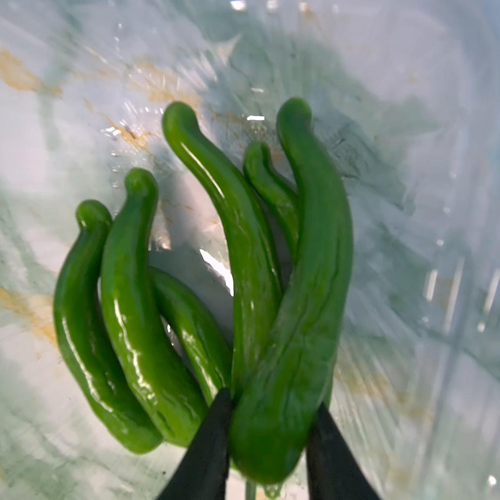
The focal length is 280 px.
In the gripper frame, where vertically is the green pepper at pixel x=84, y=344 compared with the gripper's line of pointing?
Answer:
I'd say 1 cm up.
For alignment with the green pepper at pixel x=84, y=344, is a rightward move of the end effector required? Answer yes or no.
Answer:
no
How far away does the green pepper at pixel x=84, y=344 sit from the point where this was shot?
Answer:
Estimated at 10 cm.
